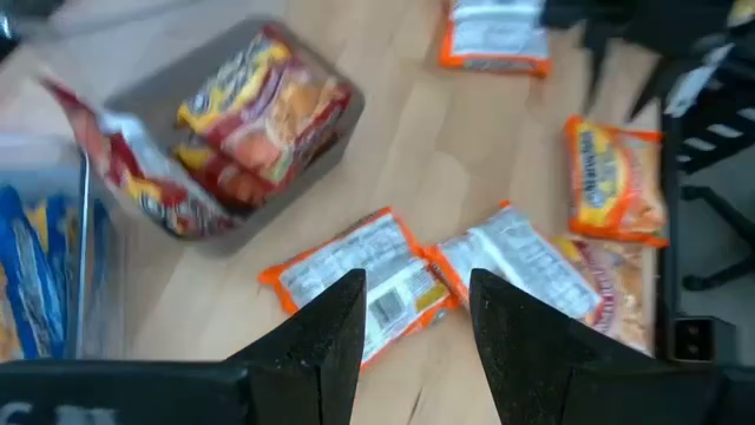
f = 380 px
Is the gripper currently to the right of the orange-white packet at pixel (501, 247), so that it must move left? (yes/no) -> No
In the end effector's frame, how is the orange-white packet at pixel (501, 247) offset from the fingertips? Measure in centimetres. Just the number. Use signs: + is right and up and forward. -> [10.7, -9.9, 24.2]
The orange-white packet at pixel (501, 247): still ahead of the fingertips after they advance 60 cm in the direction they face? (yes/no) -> No
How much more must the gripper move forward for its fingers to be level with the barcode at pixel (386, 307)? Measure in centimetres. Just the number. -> 18.5
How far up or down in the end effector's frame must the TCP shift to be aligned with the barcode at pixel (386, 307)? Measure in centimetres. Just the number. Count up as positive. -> -13.0
